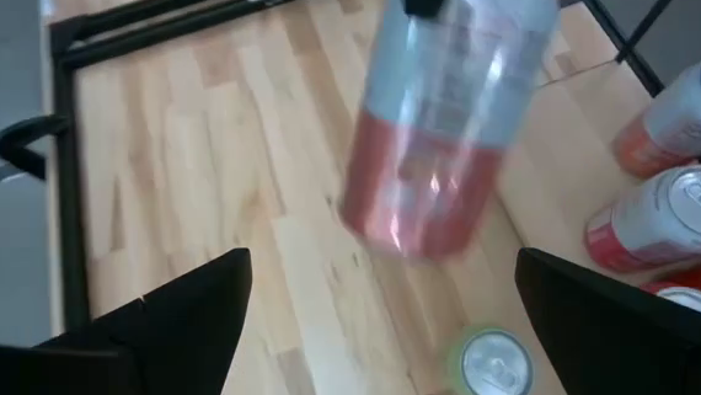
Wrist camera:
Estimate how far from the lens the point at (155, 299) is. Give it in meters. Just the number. 0.074
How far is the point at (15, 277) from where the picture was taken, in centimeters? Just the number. 134.1
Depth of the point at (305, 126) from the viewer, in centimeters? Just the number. 53.9
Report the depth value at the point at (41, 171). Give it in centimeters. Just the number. 54.5
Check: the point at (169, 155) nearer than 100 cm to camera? yes
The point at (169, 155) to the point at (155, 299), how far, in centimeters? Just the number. 51.3
